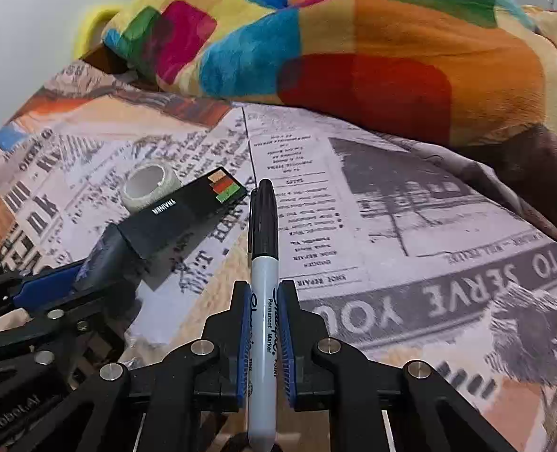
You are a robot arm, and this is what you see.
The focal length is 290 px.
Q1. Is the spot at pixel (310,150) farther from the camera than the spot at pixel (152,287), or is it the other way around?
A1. spot at pixel (310,150)

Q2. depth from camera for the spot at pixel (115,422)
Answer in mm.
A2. 50

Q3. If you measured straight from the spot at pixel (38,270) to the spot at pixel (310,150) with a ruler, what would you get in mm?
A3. 225

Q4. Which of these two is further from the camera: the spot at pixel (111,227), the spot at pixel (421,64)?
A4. spot at pixel (421,64)

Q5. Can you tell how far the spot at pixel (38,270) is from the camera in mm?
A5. 167

